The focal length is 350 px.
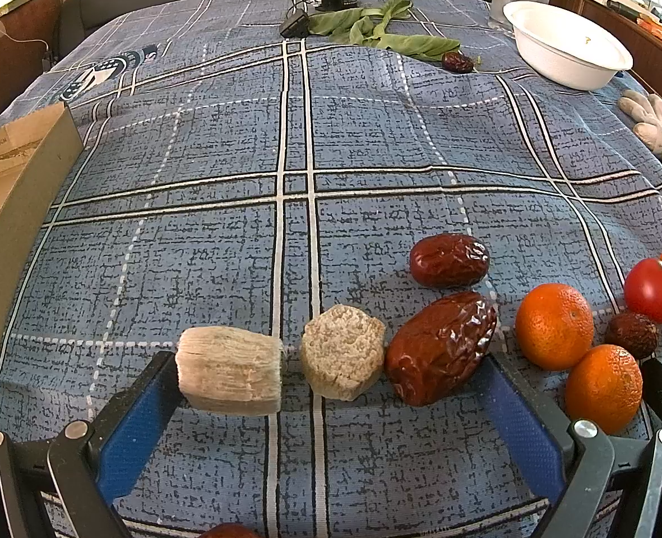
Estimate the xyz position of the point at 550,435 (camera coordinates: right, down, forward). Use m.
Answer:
(0.051, 0.039, 0.061)

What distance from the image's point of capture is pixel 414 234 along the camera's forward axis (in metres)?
0.146

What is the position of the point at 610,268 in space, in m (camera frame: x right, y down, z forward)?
(0.143, 0.002, 0.134)

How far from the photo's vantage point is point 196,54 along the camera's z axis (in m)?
0.264

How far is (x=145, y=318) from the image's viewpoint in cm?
12.4

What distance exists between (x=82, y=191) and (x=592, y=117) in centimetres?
39.7

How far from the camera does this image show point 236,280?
0.134 m

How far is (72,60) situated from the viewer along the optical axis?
0.323 meters

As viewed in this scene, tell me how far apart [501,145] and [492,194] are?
0.053 metres

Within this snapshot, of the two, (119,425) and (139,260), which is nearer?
(119,425)

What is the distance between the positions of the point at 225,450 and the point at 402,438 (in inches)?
2.24

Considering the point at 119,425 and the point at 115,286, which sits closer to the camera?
the point at 119,425

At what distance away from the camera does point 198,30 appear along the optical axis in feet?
1.088

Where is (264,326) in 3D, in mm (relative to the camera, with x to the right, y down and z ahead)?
(-24, 21, 123)

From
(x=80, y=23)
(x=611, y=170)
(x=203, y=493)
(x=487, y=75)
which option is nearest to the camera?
(x=203, y=493)

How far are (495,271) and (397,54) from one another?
176 millimetres

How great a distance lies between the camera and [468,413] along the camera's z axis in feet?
0.339

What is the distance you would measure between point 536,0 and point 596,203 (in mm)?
346

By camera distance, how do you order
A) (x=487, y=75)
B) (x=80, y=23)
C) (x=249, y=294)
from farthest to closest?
(x=80, y=23), (x=487, y=75), (x=249, y=294)

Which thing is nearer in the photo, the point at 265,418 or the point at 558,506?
the point at 558,506

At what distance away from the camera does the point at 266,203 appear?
156 millimetres

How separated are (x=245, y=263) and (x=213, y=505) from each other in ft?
0.307

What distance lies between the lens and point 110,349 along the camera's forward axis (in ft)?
0.377
